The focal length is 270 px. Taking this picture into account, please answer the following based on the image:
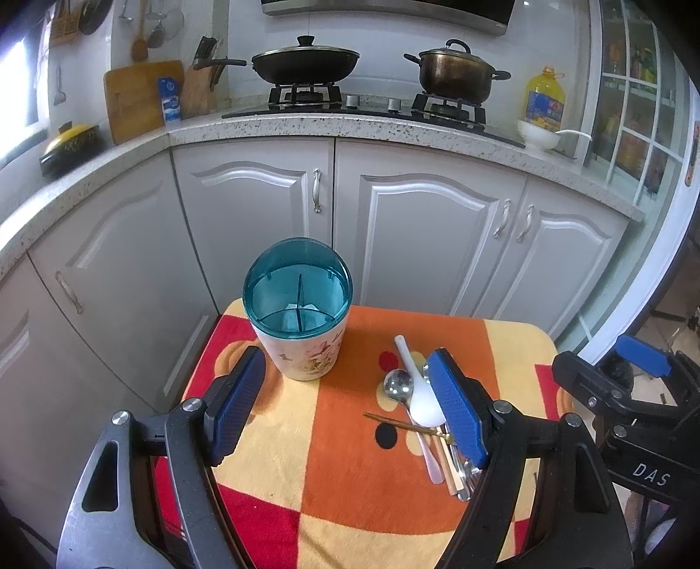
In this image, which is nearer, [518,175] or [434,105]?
[518,175]

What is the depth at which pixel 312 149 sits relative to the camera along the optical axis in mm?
524

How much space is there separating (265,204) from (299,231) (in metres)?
0.115

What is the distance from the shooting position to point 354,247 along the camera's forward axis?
687 mm

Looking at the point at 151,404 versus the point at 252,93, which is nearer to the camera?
the point at 151,404

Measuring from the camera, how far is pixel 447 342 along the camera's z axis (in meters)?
0.389

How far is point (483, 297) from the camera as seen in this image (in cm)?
73.7

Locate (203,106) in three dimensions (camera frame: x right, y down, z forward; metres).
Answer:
(-0.529, -0.664, 0.728)

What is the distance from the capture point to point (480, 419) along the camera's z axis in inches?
2.74

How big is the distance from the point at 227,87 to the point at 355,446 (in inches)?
50.99

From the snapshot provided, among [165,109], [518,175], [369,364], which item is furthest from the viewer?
[165,109]

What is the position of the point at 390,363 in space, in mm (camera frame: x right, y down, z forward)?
(61, 108, 362)

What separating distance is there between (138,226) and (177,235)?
167 mm

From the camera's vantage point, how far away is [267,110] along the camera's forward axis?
542 millimetres

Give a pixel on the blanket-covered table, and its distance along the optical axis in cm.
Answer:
(350, 459), 26.1 cm

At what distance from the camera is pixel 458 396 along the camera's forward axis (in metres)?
0.085

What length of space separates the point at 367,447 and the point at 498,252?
584mm

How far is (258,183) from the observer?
59.3 centimetres
